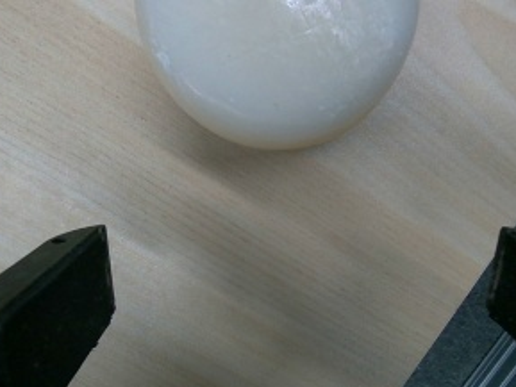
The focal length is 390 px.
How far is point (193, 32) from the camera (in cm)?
8.2
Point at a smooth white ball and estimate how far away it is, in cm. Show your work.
Pixel: (277, 68)
Opposite edges: (159, 74), (395, 74)
Size in pixels = 395 - 159 = 236 px
Physical size ≈ 5.5 cm
Distance from the camera = focal length × physical size / size in pixels = 390 × 5.5 / 236 = 9.1 cm
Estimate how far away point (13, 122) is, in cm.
11.6
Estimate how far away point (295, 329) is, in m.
0.135
